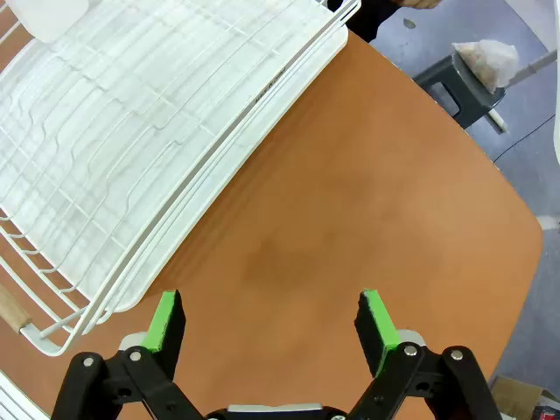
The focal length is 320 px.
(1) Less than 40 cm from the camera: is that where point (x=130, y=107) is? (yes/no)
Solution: Yes.
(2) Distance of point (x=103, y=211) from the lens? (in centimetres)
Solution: That's 27.4 cm.
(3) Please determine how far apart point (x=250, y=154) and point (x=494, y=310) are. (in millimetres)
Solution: Roughly 375 mm in a straight line.
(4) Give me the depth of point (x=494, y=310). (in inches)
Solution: About 13.8 in.
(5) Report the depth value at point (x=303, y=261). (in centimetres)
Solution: Depth: 30.5 cm.
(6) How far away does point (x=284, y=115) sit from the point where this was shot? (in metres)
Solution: It's 0.319 m away.
